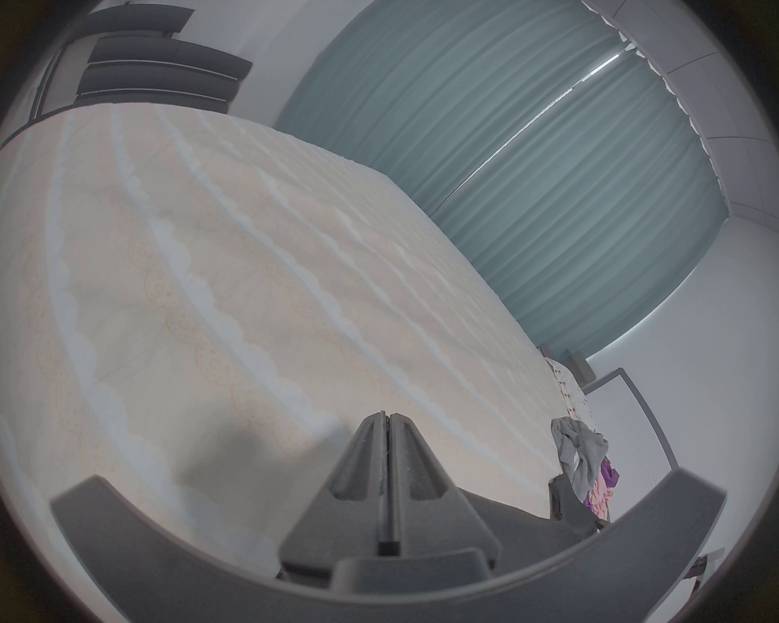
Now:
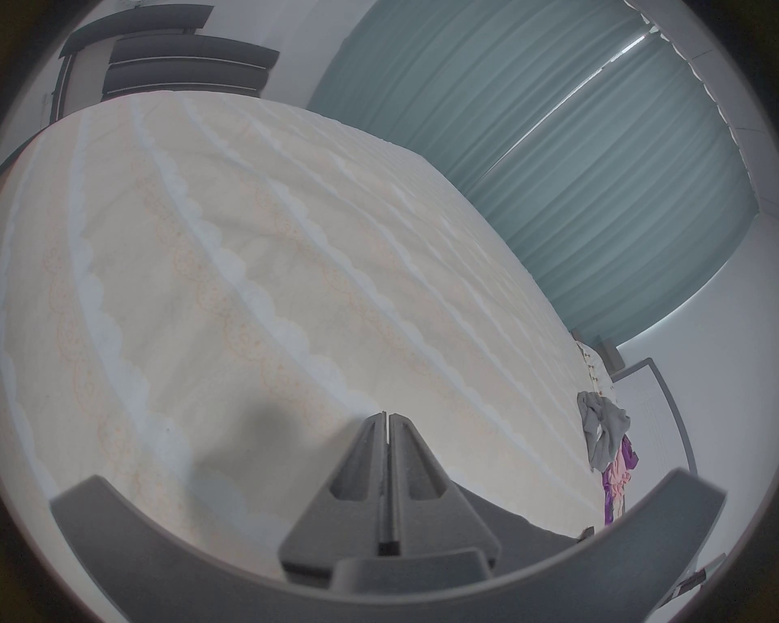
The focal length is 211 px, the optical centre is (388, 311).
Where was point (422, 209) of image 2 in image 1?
[372, 237]
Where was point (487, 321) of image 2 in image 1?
[447, 375]
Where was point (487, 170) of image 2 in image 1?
[453, 190]
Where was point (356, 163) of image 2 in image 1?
[295, 185]
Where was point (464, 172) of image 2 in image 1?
[429, 193]
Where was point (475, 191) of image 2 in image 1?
[440, 212]
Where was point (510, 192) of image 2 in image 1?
[476, 212]
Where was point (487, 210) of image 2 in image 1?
[453, 231]
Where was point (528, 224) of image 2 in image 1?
[494, 244]
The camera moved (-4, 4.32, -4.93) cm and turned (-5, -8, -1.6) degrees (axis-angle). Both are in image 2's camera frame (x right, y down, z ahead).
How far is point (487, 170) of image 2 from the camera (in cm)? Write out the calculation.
In image 1: (453, 190)
Lens distortion: too large to triangulate
Depth by eye ≈ 117.8 cm
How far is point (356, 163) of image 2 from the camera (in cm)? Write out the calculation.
In image 1: (295, 185)
Lens distortion: too large to triangulate
Depth by eye ≈ 31.8 cm
